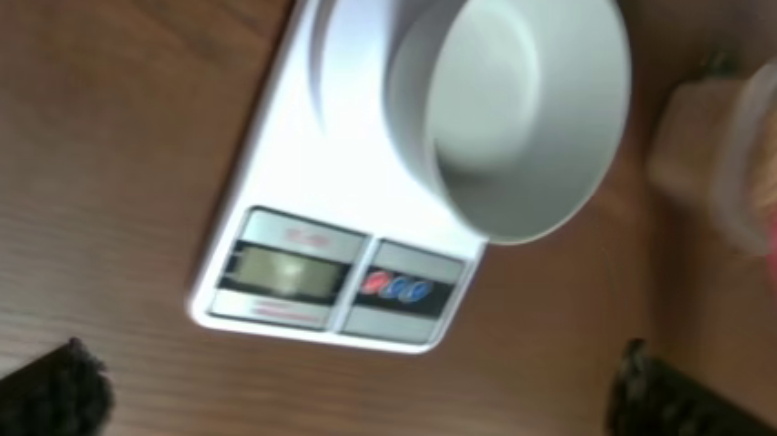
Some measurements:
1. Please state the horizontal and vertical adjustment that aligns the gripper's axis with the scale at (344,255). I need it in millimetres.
left 9, then down 91
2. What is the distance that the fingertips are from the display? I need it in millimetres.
186
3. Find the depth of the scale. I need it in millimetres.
290
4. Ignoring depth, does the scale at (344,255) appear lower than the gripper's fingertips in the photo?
no
